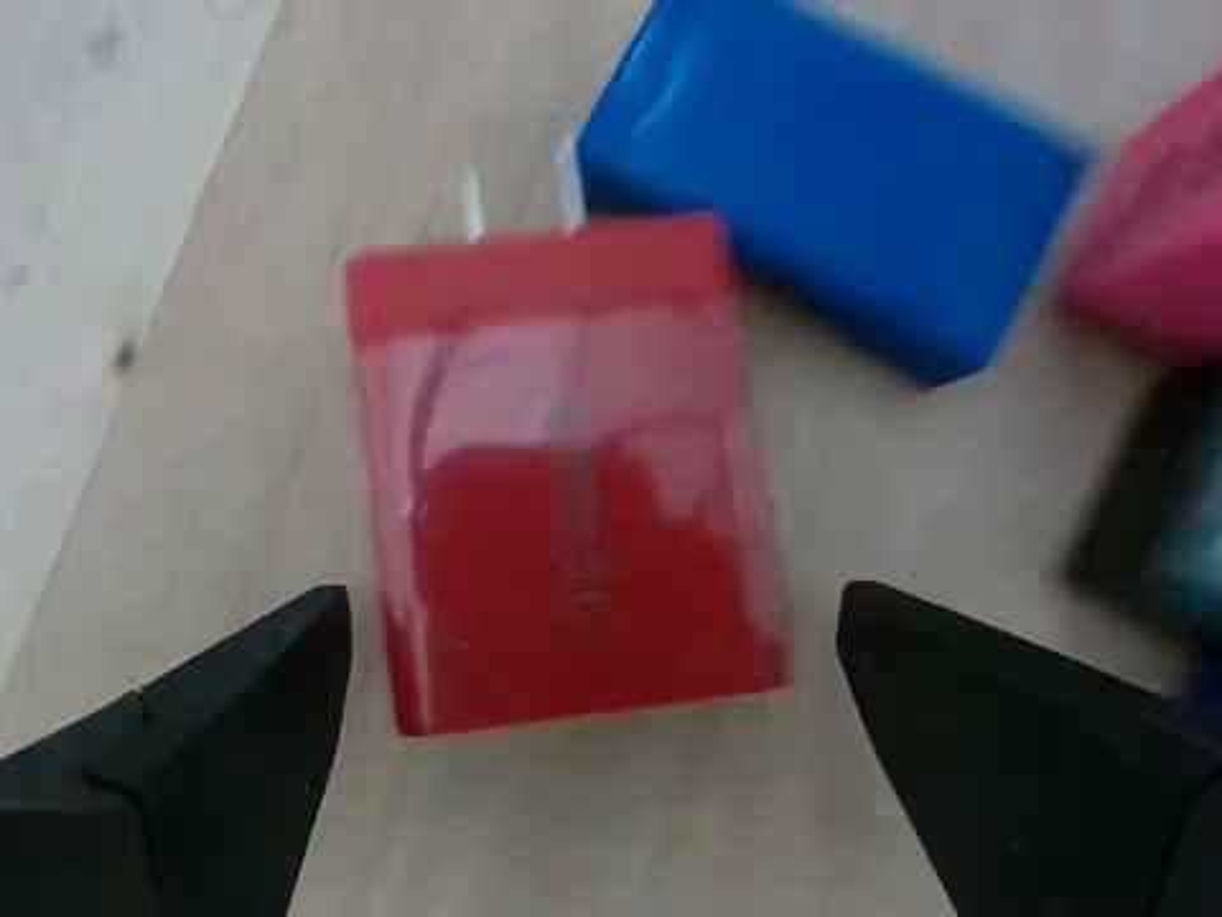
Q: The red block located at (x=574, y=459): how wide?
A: The estimated width of the red block located at (x=574, y=459) is 4.7 centimeters.
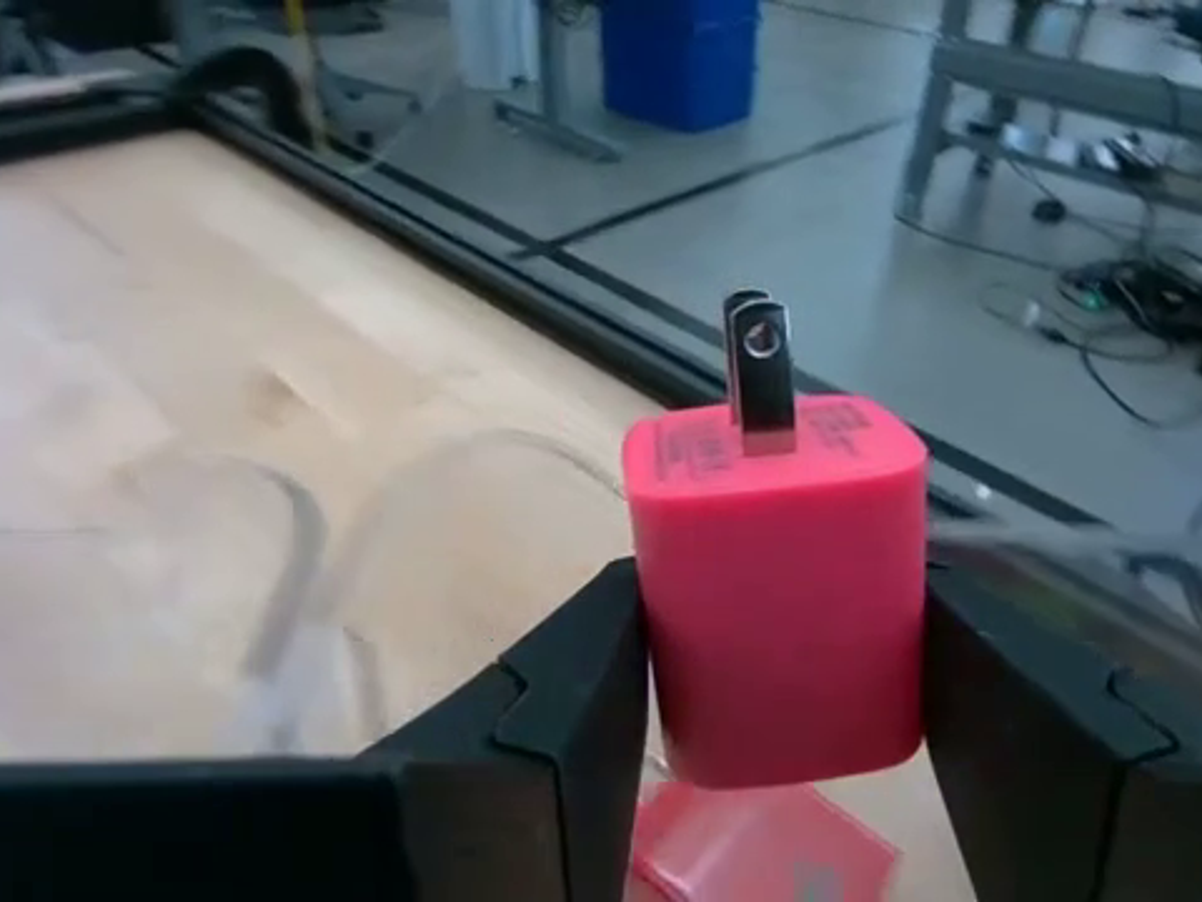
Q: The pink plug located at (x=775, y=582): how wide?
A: The estimated width of the pink plug located at (x=775, y=582) is 3.1 centimeters.
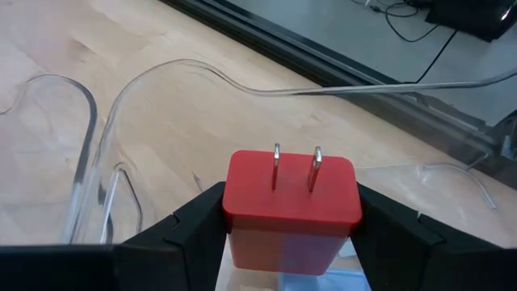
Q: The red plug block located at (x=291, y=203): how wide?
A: The estimated width of the red plug block located at (x=291, y=203) is 4.4 centimeters.
